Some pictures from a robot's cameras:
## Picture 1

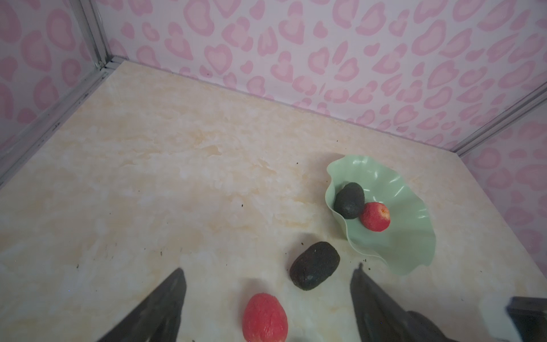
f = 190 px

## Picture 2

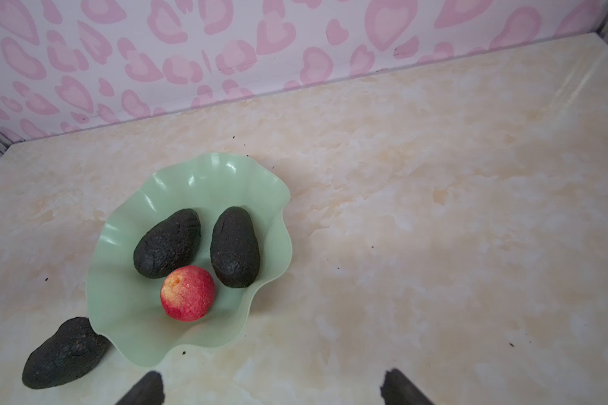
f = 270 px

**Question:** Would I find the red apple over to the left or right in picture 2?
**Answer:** left

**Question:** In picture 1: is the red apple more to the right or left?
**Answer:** right

